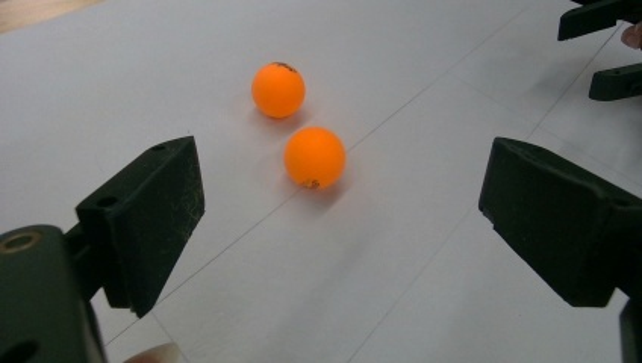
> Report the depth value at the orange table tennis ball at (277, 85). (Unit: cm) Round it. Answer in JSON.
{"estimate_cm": 23}
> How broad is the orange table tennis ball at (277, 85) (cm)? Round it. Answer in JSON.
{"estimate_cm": 4}
